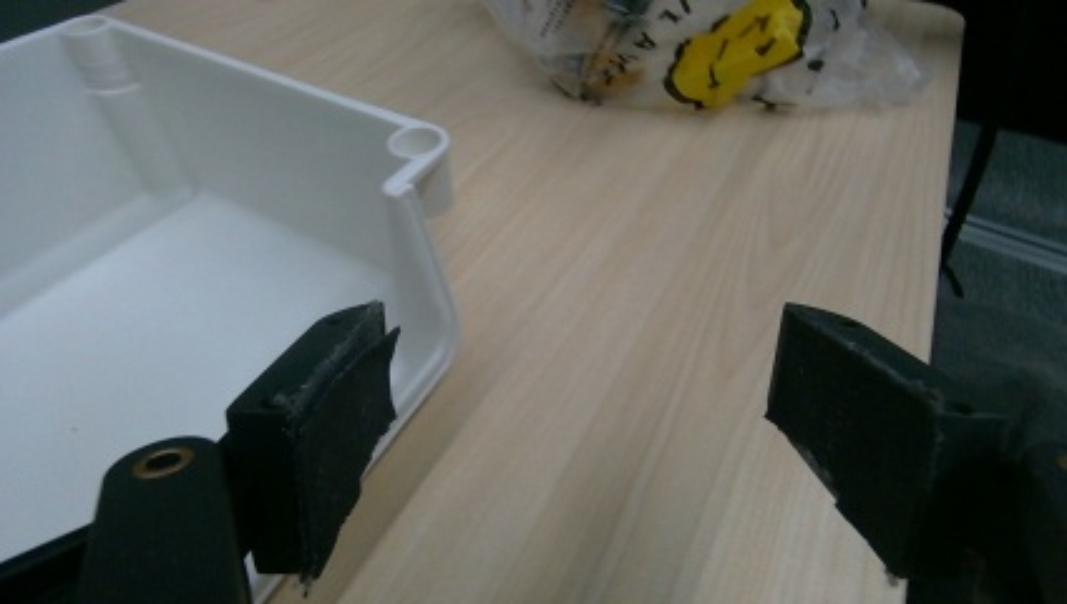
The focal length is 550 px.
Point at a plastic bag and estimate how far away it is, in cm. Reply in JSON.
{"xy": [660, 54], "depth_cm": 30.0}
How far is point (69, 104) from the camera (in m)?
0.23
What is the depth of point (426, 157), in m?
0.17
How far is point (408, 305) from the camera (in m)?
0.18
